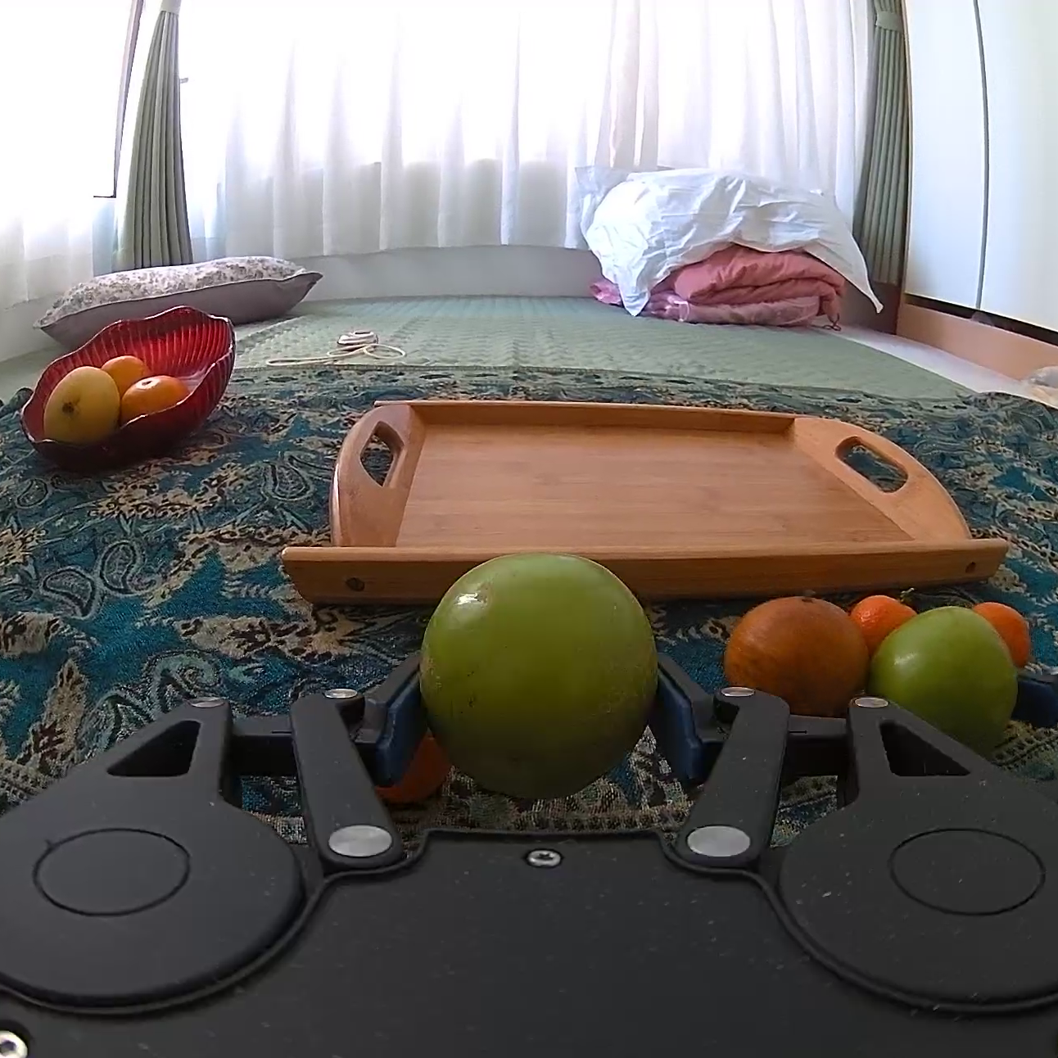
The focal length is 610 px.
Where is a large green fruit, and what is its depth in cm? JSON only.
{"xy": [539, 648], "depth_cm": 11.4}
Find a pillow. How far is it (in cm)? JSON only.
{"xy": [248, 286], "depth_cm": 120.2}
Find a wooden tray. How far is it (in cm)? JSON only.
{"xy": [694, 500], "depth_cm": 36.2}
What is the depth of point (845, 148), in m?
1.530
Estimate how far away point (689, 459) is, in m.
0.429
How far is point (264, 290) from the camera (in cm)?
122.9
